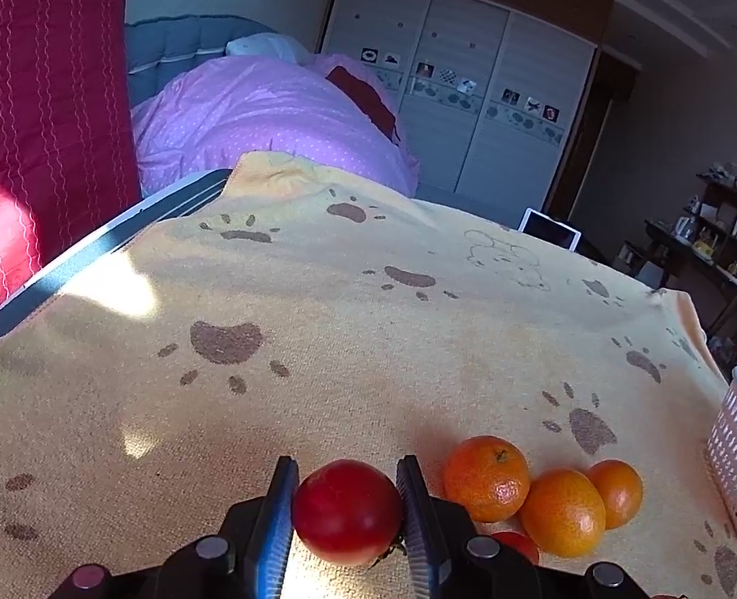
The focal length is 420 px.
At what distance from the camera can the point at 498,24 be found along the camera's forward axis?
3.01m

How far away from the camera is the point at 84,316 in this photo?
0.21 meters

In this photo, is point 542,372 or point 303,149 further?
point 303,149

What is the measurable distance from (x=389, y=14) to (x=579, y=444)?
3946 millimetres

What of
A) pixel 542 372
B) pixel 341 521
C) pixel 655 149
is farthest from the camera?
pixel 655 149

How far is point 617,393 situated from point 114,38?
1188mm

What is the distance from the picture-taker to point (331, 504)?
0.10 m

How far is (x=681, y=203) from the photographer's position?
9.168 ft

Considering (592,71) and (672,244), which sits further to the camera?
(592,71)

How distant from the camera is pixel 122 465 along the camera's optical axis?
14.3cm

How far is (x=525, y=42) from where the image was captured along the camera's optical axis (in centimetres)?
303.9

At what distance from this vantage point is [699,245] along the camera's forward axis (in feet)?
6.80

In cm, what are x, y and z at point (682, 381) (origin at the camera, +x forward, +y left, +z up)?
(34.1, -33.0, -7.0)

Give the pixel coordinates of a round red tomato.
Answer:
(348, 512)

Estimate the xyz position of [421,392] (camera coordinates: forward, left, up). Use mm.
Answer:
(233, -30, -52)

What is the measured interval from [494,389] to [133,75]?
4.520 feet

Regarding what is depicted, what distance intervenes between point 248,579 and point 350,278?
256mm

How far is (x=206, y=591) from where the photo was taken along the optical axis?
58 mm
